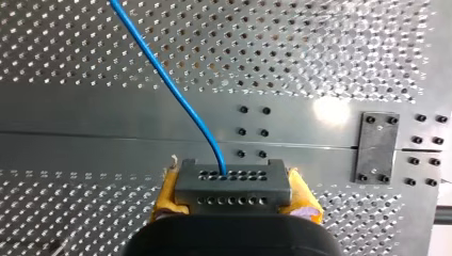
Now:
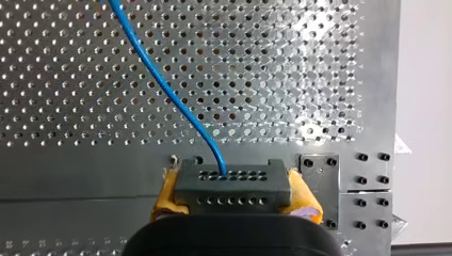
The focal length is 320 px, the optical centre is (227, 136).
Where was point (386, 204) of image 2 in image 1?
[438, 164]
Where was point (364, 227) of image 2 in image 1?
[414, 184]
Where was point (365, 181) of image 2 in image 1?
[420, 141]
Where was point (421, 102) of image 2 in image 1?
out of view
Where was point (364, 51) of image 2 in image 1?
[436, 14]
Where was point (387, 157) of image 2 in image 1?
[444, 119]
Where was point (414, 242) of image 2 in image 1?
out of view
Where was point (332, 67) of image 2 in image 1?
[402, 29]
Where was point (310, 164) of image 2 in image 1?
[372, 121]
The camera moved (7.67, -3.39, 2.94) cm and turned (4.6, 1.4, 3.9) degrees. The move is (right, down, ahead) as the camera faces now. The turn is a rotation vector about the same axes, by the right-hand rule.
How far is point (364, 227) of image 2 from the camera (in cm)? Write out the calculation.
In image 1: (414, 184)
Lens distortion: small
Corrected for the turn = (414, 184) rotated by (-4.6, -1.4, -3.9) degrees = (410, 197)
Disparity in x = 410 - 364 = 46 px
Pixels from centre = 410 - 227 = 183 px
Depth = (focal length * move right - pixels from centre * move ahead) / disparity = (320 * 7.67 - 183 * 2.94) / 46 = (2454.4 - 538.02) / 46 = 1916.38 / 46 = 41.7 cm
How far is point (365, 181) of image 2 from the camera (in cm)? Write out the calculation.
In image 1: (420, 141)
Lens distortion: small
Corrected for the turn = (420, 141) rotated by (-4.6, -1.4, -3.9) degrees = (411, 154)
Disparity in x = 411 - 365 = 46 px
Pixels from centre = 411 - 227 = 184 px
Depth = (focal length * move right - pixels from centre * move ahead) / disparity = (320 * 7.67 - 184 * 2.94) / 46 = (2454.4 - 540.96) / 46 = 1913.44 / 46 = 41.6 cm
